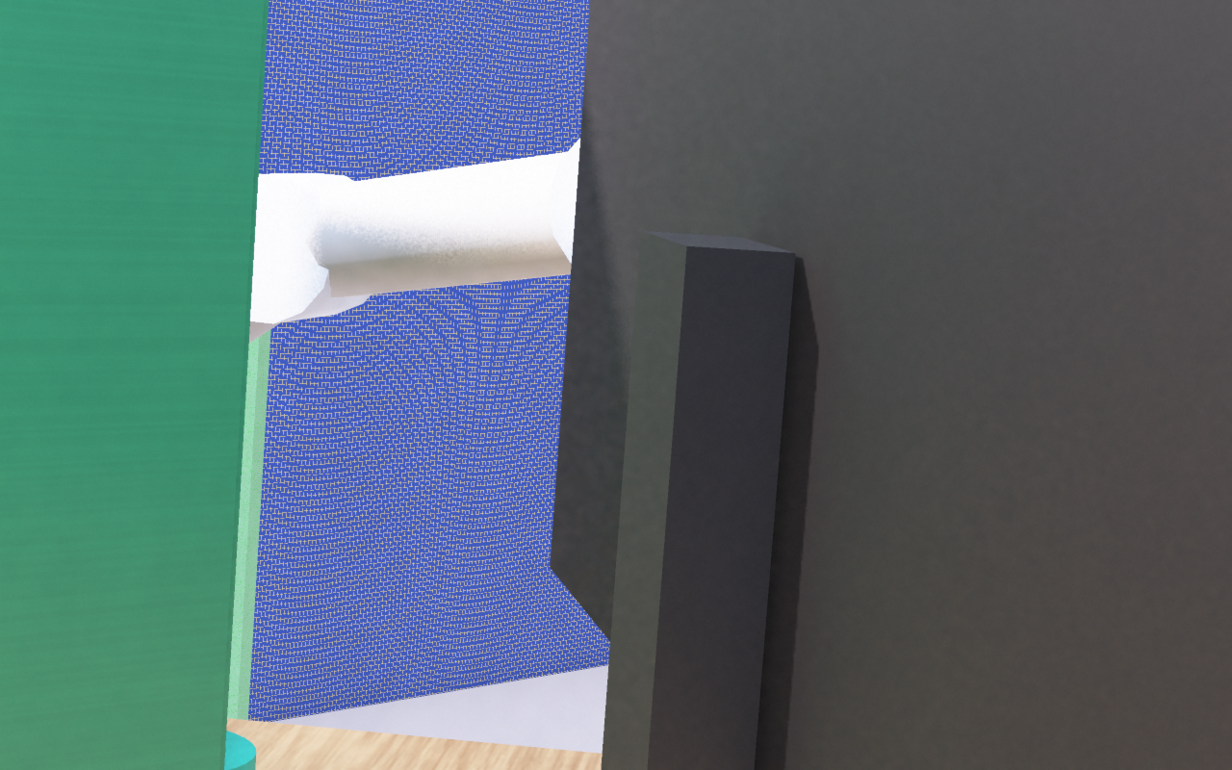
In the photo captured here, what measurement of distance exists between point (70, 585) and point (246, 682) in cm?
258.6

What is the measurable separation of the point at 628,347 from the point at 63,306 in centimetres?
22.2

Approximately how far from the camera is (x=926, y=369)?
0.493m

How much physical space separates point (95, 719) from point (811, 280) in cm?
43.9

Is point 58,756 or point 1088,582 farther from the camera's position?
point 58,756

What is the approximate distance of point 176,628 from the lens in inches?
37.20

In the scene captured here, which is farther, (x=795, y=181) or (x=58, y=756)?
(x=58, y=756)

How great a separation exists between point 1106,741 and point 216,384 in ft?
1.944

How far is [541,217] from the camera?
47.17 inches

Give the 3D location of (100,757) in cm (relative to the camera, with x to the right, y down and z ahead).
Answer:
(-18.3, 13.2, 93.0)

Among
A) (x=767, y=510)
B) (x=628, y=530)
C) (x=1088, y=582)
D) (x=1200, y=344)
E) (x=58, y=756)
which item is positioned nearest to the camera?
(x=1200, y=344)

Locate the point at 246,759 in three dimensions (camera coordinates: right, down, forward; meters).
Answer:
(-0.155, 0.158, 1.103)

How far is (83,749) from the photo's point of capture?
924 millimetres

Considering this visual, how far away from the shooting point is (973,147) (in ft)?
1.548

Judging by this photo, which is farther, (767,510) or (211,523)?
(211,523)

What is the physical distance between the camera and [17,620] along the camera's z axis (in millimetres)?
899

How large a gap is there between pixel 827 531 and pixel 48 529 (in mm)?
423

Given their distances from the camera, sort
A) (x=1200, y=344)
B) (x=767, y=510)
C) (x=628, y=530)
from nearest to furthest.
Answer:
1. (x=1200, y=344)
2. (x=767, y=510)
3. (x=628, y=530)

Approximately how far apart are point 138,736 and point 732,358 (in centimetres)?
42.4

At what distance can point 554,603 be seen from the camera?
5153 mm

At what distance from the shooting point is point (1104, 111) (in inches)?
16.09

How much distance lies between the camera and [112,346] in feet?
2.989

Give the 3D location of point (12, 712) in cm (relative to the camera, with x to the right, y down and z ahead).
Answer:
(-20.8, 11.3, 90.3)
